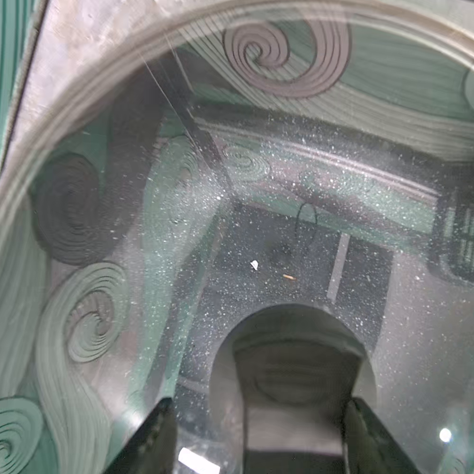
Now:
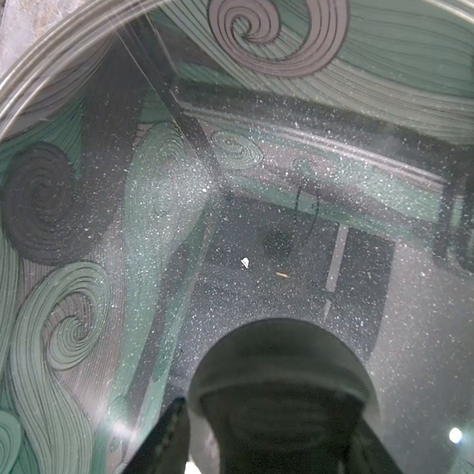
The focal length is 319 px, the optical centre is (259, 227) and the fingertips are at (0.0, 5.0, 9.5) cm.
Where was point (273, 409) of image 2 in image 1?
[286, 365]
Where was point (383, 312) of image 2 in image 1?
[381, 312]
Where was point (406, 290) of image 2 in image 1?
[402, 293]
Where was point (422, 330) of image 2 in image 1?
[416, 330]
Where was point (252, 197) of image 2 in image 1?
[261, 206]
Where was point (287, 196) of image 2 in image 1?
[293, 205]
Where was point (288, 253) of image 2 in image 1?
[294, 257]
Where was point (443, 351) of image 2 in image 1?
[436, 350]
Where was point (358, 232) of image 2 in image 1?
[358, 239]
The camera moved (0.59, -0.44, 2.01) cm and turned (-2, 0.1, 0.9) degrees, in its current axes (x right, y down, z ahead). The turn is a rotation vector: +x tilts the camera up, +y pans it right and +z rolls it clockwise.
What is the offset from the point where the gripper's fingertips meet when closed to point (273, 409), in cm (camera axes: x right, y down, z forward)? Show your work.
Same point in image 1: (286, 365)
Lens distortion: small
Corrected for the turn = (286, 365) rotated by (2, -0.1, -0.9) degrees = (287, 352)
Shift in y = 352 - 409 = -57 px
Pixels from centre = 352 - 227 = 125 px
Depth = (focal length * move down - pixels from centre * move ahead) / shift = (319 * (-0.44) - 125 * 2.01) / (-57) = (-140.36 - 251.25) / (-57) = -391.61 / (-57) = 6.9 cm
Right of the camera ≈ 0.3 cm
Down from the camera ≈ 3.7 cm
Offset = (right, down, depth) - fingertips = (0.3, 3.7, 6.9) - (0.0, 5.0, 9.5) = (0.3, -1.3, -2.6) cm
If I closed now, would that point be between the fingertips? no
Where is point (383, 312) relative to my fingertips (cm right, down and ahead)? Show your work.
Same point in image 1: (381, 312)
Lens distortion: small
Corrected for the turn = (381, 312) rotated by (2, -0.1, -0.9) degrees = (381, 298)
Shift in y = 298 - 312 = -14 px
Pixels from centre = 298 - 227 = 71 px
Depth = (focal length * move down - pixels from centre * move ahead) / shift = (319 * (-0.44) - 71 * 2.01) / (-14) = (-140.36 - 142.71) / (-14) = -283.07 / (-14) = 20.2 cm
Right of the camera ≈ 7.8 cm
Down from the camera ≈ 5.0 cm
Offset = (right, down, depth) - fingertips = (7.8, 5.0, 20.2) - (0.0, 5.0, 9.5) = (7.8, 0.0, 10.7) cm
If I closed now, would that point be between the fingertips? no
